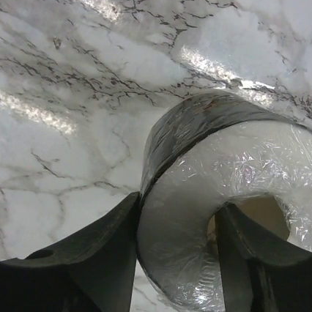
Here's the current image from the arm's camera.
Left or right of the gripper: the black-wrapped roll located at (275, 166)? right
